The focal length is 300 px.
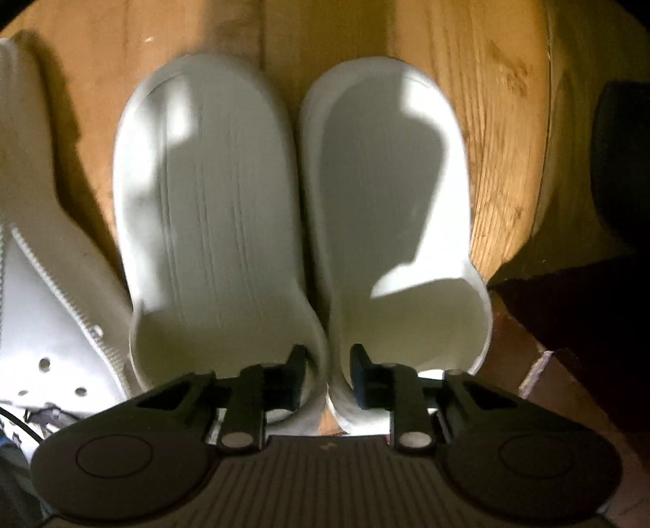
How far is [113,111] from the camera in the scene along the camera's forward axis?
4.18 inches

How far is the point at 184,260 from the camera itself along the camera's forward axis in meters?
0.121

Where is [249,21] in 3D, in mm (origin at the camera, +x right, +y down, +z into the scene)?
(-36, -122, 103)

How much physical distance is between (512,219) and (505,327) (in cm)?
7.8

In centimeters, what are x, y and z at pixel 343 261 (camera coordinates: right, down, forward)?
(0.9, -0.9, 14.8)

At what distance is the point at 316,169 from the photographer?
0.386ft

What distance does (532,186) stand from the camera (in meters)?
0.178

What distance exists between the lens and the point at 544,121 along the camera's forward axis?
15.6 centimetres

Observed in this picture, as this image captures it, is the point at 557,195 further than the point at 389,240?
Yes

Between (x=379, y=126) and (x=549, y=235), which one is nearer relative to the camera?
(x=379, y=126)

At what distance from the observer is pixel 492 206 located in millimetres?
178

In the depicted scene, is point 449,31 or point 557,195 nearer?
point 449,31

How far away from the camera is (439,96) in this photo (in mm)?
113

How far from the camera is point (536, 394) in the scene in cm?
16.7

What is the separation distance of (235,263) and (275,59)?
9.8 centimetres

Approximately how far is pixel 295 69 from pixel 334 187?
6.5cm
